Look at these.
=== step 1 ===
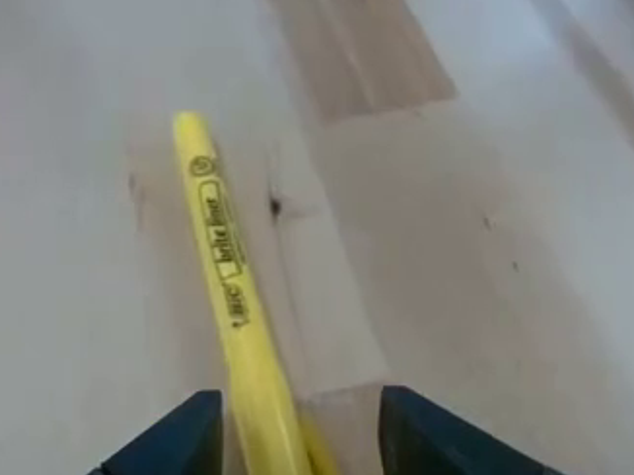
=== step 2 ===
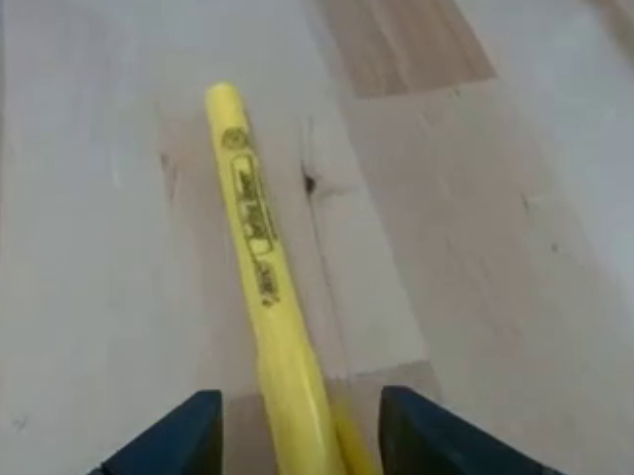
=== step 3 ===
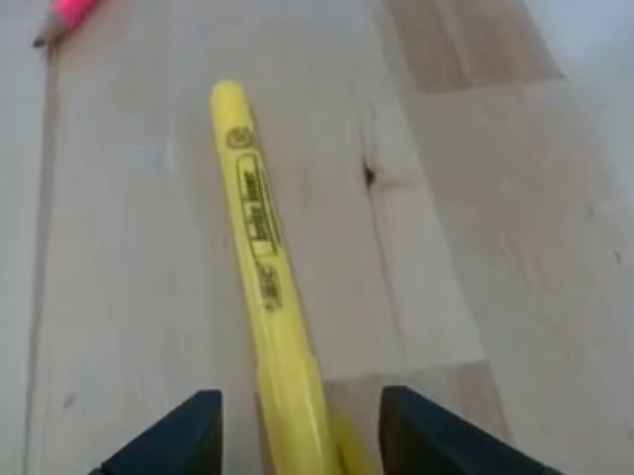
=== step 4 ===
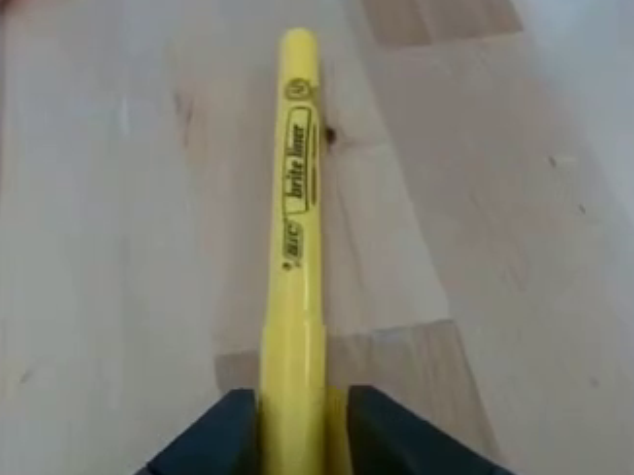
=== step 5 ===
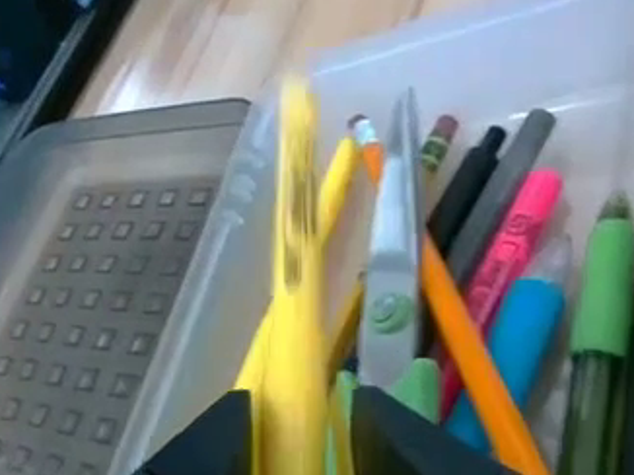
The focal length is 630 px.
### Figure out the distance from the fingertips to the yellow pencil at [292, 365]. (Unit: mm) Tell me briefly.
Close to 10 millimeters.

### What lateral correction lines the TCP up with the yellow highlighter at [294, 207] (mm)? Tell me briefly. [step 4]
Estimate: 1 millimeter left.

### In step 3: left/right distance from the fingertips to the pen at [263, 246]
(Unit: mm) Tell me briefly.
7 millimeters left, approximately.

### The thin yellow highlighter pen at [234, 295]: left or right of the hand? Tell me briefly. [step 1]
Left!

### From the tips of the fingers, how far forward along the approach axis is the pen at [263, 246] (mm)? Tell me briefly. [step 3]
The pen at [263, 246]: 33 millimeters.

